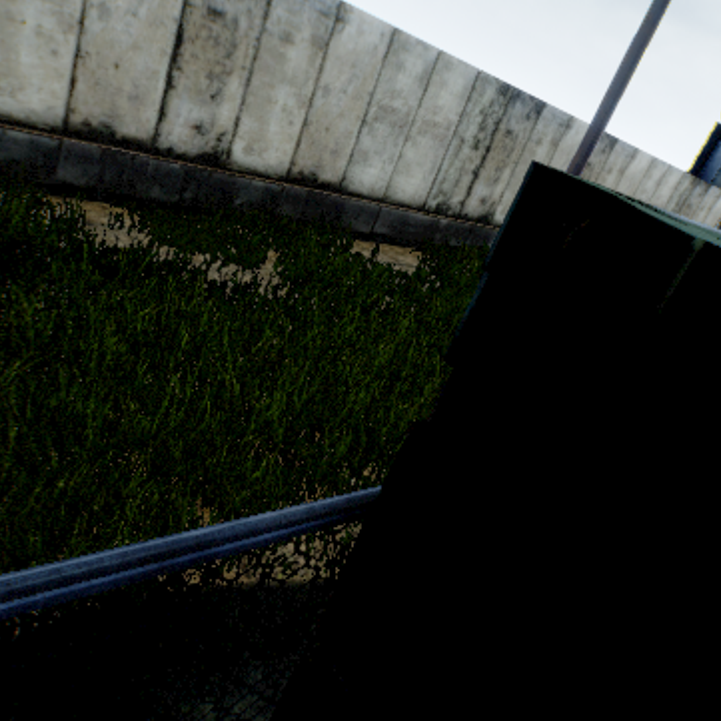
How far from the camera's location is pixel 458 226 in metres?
14.8

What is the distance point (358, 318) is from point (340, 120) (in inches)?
190

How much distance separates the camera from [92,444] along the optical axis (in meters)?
4.40

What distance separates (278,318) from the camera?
7327mm

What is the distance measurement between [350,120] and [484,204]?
4.74 metres

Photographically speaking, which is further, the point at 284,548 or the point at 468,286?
the point at 468,286

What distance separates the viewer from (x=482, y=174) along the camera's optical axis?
14337 mm

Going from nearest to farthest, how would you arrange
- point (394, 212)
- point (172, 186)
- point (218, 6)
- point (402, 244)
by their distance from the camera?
point (218, 6)
point (172, 186)
point (394, 212)
point (402, 244)

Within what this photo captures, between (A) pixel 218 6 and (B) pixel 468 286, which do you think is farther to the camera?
(B) pixel 468 286

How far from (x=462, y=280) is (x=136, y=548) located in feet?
37.2

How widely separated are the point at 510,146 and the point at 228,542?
14.6 meters

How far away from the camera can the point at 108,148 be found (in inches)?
360

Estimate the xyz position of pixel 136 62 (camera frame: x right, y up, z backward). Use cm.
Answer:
(-301, 403, -881)

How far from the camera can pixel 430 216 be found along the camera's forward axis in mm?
13994

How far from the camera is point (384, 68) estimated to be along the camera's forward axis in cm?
1124

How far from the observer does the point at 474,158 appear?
13.9 meters

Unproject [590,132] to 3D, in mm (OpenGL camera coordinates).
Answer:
(3081, 3044, -8509)

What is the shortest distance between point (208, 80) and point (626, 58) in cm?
579

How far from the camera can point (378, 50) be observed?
432 inches

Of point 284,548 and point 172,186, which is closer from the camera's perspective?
point 284,548

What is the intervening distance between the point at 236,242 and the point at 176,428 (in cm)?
528

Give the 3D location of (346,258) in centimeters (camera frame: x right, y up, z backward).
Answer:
(-21, 164, -1035)

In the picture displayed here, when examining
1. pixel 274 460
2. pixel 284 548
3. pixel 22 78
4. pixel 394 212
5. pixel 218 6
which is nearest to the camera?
pixel 284 548
